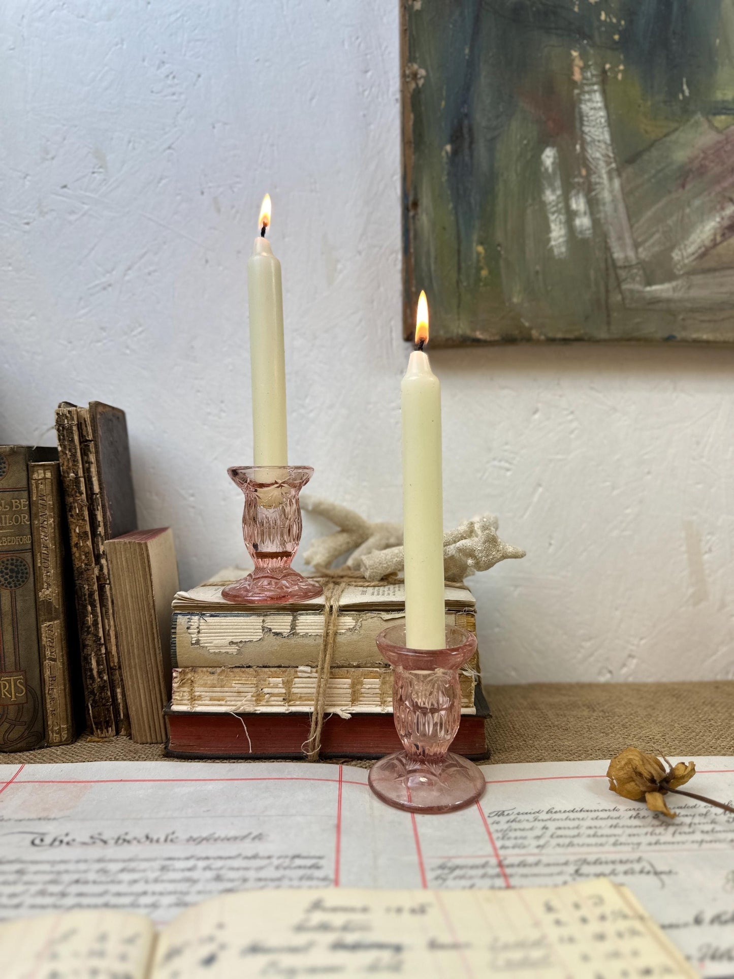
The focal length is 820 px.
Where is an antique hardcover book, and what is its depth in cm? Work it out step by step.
Position in the image: (108, 519)
Opposite edges: (100, 402), (120, 733)
Size in pixels = √((120 - 100)² + (733 - 402)²) = 332 px
Actual size ≈ 22.3 cm
Distance = focal length · actual size / size in pixels = 820 · 22.3 / 332 = 55.1 cm
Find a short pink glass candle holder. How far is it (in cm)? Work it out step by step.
Position in the image: (426, 727)
Opposite edges: (402, 626), (427, 812)
Size in pixels = √((427 - 402)² + (812 - 626)²) = 188 px
Actual size ≈ 10.3 cm
Distance = focal length · actual size / size in pixels = 820 · 10.3 / 188 = 44.9 cm
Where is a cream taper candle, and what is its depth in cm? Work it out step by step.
Position in the image: (424, 498)
Opposite edges: (421, 293), (424, 648)
Size in pixels = √((424 - 421)² + (648 - 293)²) = 355 px
Actual size ≈ 18.6 cm
Distance = focal length · actual size / size in pixels = 820 · 18.6 / 355 = 43.0 cm
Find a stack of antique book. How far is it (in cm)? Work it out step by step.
Position in the image: (281, 673)
Opposite edges: (175, 673), (478, 676)
Size in pixels = √((478 - 175)² + (676 - 673)²) = 303 px
Actual size ≈ 18.5 cm
Distance = focal length · actual size / size in pixels = 820 · 18.5 / 303 = 50.1 cm
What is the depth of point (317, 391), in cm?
64.9
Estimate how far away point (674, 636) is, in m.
0.664
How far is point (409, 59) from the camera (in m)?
0.609
